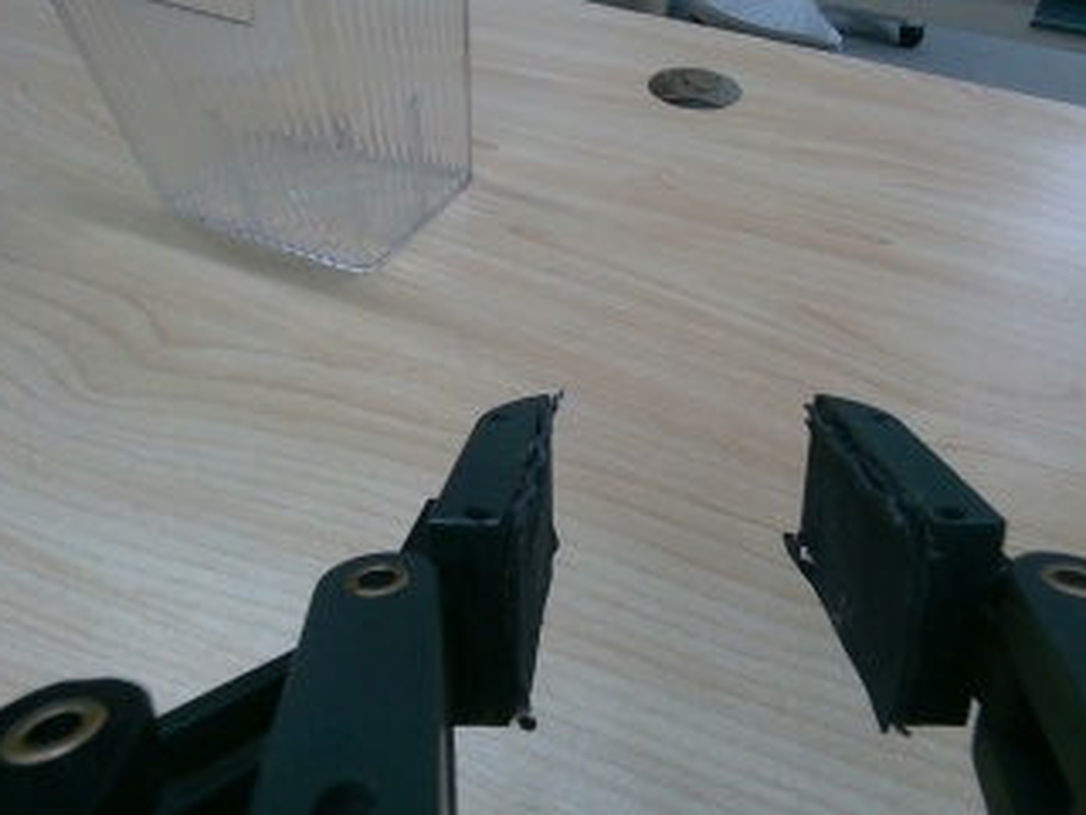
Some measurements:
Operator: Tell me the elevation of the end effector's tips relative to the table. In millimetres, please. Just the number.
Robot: 83
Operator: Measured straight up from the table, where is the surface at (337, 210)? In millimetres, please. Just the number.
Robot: 25
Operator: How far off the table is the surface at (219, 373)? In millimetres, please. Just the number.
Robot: 0
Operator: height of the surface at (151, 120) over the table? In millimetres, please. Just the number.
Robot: 42
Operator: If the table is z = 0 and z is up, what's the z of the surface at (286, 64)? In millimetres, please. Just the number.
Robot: 74
